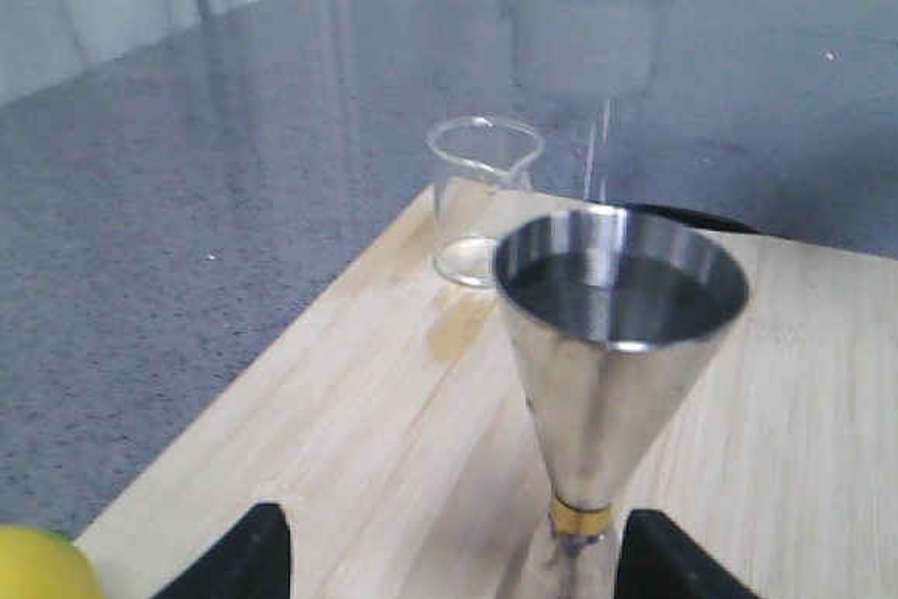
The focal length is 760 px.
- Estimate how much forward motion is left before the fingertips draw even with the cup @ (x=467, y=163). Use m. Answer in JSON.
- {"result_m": 0.220}
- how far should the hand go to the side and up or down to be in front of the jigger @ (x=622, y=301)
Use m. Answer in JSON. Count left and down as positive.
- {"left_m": -0.035, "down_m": -0.024}
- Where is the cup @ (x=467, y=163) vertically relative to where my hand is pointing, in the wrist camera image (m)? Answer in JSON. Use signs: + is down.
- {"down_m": -0.030}
